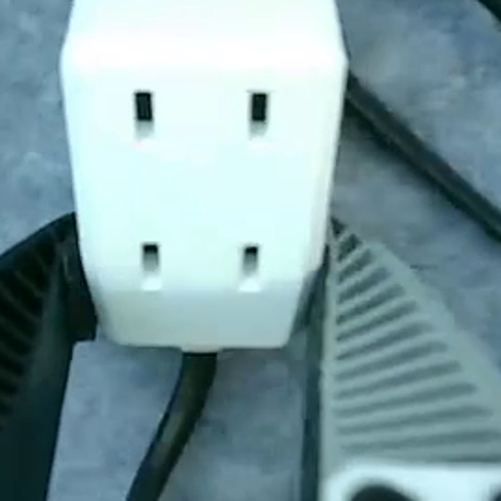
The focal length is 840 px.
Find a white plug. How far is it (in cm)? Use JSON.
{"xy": [205, 67], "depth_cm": 8.9}
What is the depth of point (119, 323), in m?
0.116
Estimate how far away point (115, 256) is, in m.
0.108
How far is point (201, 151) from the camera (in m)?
0.096
